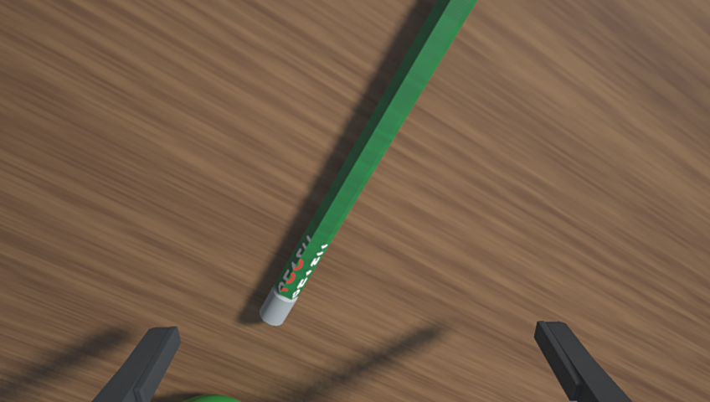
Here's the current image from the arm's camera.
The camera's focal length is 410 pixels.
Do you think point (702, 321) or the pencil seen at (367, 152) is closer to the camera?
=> pencil seen at (367, 152)
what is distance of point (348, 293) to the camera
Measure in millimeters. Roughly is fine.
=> 137
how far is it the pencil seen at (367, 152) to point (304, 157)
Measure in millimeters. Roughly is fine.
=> 20
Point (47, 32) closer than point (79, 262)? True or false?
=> true
